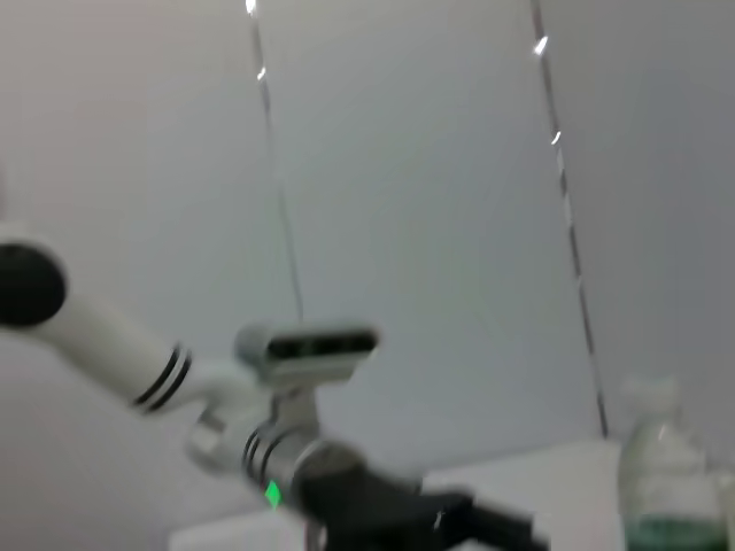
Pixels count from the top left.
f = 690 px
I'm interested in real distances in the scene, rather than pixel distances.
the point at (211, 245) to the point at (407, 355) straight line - 0.292 meters
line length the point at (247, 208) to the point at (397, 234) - 0.199 meters
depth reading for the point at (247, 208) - 0.877 meters
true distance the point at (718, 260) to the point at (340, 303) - 0.443 meters
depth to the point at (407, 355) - 0.927 meters
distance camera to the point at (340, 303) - 0.905 meters
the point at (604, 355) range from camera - 0.968 meters
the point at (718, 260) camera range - 0.745 meters
